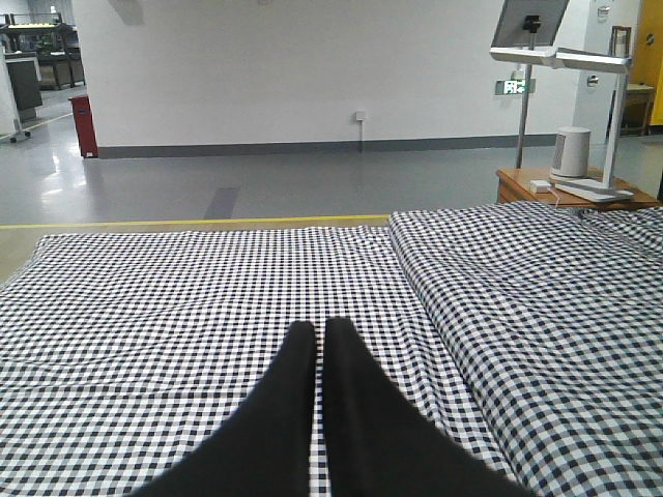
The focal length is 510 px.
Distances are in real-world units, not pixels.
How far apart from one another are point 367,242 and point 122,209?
95.66 inches

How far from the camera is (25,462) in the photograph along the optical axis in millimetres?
701

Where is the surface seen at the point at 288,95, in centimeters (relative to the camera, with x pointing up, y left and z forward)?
(117.7, 28.4, 459.3)

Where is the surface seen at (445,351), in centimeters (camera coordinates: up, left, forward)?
(-22.0, -22.2, 90.9)

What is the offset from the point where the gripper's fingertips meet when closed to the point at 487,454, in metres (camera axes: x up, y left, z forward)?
(-0.274, -0.223, 0.573)

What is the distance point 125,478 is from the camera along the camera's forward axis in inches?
26.45

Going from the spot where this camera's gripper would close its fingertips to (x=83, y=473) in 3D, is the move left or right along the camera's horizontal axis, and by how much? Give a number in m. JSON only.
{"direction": "left", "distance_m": 0.312}

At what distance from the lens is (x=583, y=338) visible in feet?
2.671

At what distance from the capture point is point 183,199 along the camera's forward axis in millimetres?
3530

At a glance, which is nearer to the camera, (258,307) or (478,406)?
(478,406)

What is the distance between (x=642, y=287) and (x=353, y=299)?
54.5 cm

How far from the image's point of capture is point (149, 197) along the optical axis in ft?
11.847

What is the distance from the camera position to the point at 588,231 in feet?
3.969

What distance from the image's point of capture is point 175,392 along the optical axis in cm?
83.1

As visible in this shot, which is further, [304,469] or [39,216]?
[39,216]

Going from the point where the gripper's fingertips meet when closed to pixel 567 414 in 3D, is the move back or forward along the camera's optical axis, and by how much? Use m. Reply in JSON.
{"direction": "forward", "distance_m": 0.531}

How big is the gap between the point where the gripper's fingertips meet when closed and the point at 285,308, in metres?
0.980

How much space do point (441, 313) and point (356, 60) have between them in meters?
3.899

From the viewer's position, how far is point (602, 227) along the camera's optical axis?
1.304 meters

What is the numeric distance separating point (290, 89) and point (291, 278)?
361.6 cm

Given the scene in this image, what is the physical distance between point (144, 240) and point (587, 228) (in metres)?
1.176

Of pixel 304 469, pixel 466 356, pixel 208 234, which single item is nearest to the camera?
pixel 304 469

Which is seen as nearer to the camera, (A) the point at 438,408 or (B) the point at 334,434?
(B) the point at 334,434

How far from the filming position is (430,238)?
127.4 centimetres

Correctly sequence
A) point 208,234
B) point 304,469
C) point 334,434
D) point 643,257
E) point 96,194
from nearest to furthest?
point 304,469, point 334,434, point 643,257, point 208,234, point 96,194

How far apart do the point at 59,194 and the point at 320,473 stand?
3.638 meters

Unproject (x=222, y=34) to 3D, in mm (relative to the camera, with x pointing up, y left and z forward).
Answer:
(1633, 831, 4366)
